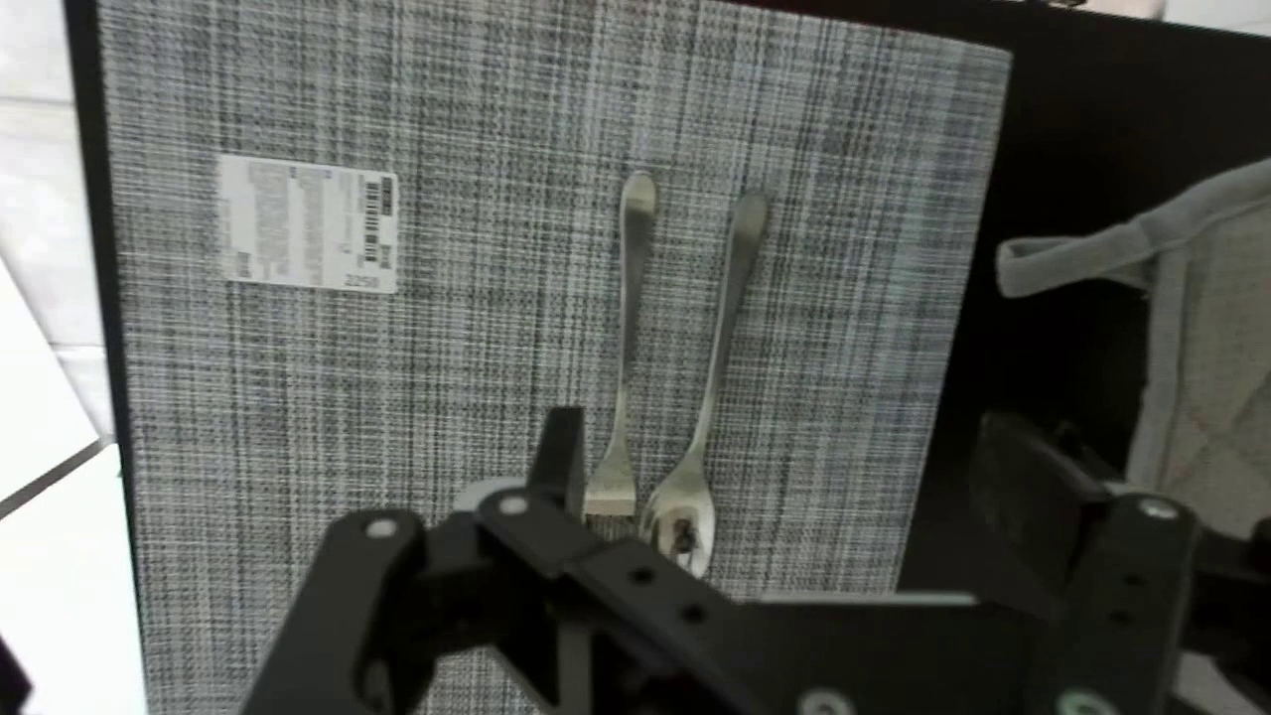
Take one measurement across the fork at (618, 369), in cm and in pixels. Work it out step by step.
Actual span ≈ 14.1 cm
Edge pixels: (608, 514), (632, 175)
Span in pixels = sqrt((632 - 608)^2 + (514 - 175)^2) = 340 px
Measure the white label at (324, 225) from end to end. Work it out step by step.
Actual span ≈ 6.1 cm
Edge pixels: (220, 217), (396, 232)
Span in pixels = sqrt((396 - 220)^2 + (232 - 217)^2) = 177 px
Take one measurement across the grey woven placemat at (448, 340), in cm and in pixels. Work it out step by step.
Actual span ≈ 33.1 cm
Edge pixels: (126, 357), (956, 315)
Span in pixels = sqrt((956 - 126)^2 + (357 - 315)^2) = 831 px
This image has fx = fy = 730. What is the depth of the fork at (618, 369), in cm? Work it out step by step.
Depth = focal length * actual span / span in pixels = 730 * 14.1 / 340 = 30.3 cm
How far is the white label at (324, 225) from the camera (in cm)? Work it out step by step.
Depth = focal length * actual span / span in pixels = 730 * 6.1 / 177 = 25.2 cm
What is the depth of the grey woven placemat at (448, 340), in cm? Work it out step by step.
Depth = focal length * actual span / span in pixels = 730 * 33.1 / 831 = 29.1 cm
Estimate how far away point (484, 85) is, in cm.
26.3
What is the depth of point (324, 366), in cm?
28.2
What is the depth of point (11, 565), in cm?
74.3
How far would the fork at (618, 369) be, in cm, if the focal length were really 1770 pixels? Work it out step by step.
Depth = focal length * actual span / span in pixels = 1770 * 14.1 / 340 = 73.4 cm
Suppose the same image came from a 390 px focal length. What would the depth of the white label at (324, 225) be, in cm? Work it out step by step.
Depth = focal length * actual span / span in pixels = 390 * 6.1 / 177 = 13.4 cm
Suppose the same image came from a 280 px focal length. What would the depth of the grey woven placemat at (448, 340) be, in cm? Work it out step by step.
Depth = focal length * actual span / span in pixels = 280 * 33.1 / 831 = 11.2 cm
